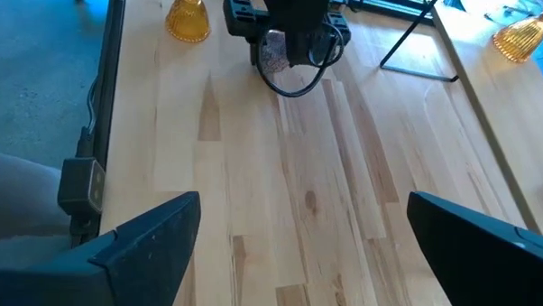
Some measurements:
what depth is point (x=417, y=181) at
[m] 0.475 m
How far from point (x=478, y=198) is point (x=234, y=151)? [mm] 441 mm
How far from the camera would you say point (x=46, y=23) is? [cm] 135.1 cm
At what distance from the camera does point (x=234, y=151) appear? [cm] 39.8 cm
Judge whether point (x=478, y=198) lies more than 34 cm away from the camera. yes
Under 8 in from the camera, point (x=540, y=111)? no
